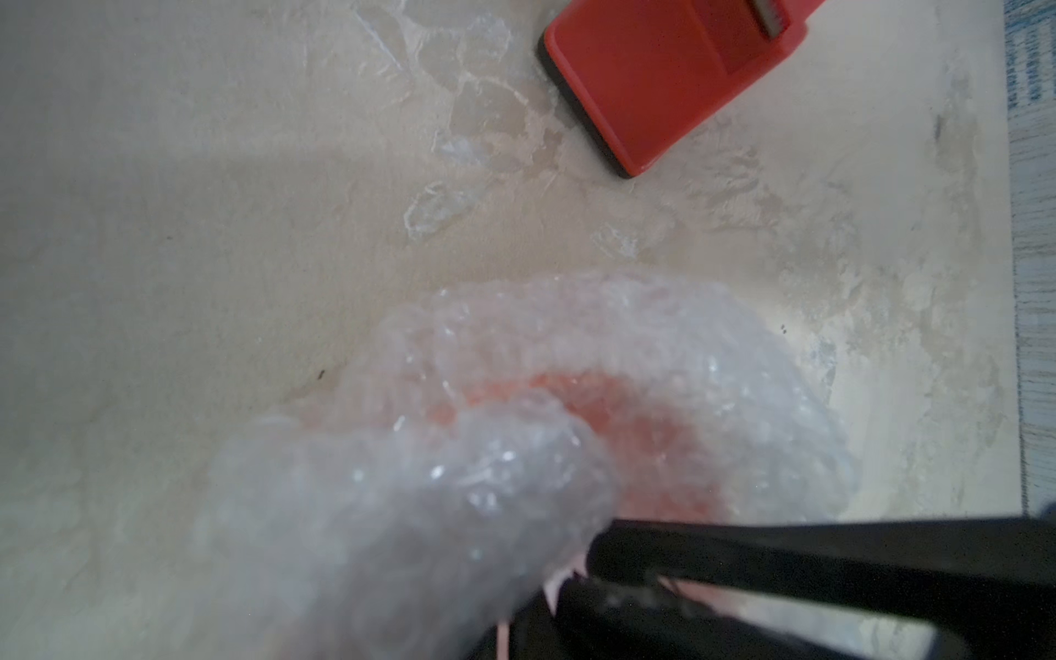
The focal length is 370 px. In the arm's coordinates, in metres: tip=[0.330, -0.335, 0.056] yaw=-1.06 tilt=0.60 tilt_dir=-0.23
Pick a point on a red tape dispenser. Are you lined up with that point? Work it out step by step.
Red tape dispenser: pixel (656, 73)
Spot straight below the gripper: (512, 529)
Error right in the image ≈ 0.063 m
Error up in the image ≈ 0.130 m
Image right, in the arm's axes = (cos(yaw), sin(yaw)) = (cos(-1.06), sin(-1.06)) = (0.489, -0.872)
Image up, in the arm's axes = (-sin(yaw), cos(yaw)) = (0.872, 0.489)
Move = error right × image right + error up × image up = 0.063 × (0.489, -0.872) + 0.130 × (0.872, 0.489) = (0.144, 0.009) m
Goal = tip + move = (0.330, -0.335) + (0.144, 0.009) = (0.474, -0.326) m
Distance to move = √(0.144² + 0.009²) = 0.144 m
Lined up (within 0.02 m)? 0.144 ≥ 0.02, so no
